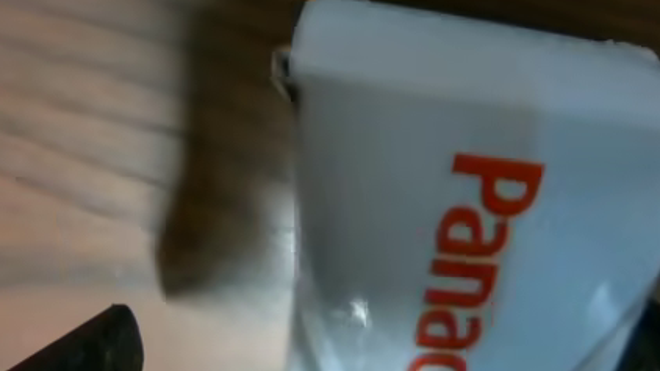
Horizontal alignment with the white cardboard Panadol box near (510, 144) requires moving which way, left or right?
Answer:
Right.
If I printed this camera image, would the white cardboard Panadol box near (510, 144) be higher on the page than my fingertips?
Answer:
Yes.
